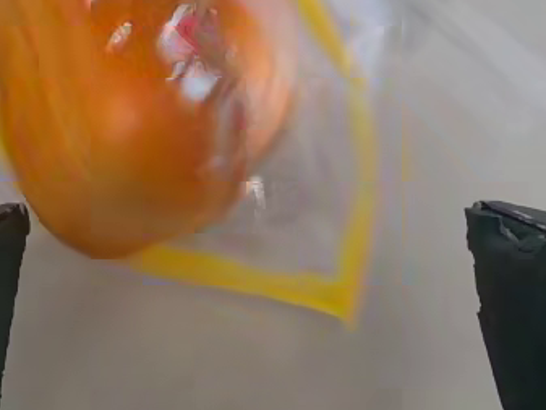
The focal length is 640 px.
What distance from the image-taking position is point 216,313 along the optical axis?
142mm

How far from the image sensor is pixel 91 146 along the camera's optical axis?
96mm

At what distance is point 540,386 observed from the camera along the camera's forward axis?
84mm

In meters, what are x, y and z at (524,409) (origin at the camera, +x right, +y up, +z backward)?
(0.031, -0.026, -0.087)

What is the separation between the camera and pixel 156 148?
0.097 meters

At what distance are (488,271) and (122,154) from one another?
0.056m

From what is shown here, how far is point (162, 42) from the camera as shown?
0.337 ft

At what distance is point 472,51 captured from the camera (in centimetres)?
25.5

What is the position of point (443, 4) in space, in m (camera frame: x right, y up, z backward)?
(0.070, 0.083, -0.269)

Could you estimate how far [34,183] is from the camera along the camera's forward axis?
0.104 meters

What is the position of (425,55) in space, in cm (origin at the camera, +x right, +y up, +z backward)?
(5.6, 5.5, -24.2)

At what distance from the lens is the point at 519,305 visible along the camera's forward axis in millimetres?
88

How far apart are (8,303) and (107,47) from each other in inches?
1.66

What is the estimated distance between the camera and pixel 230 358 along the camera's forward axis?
0.449 feet
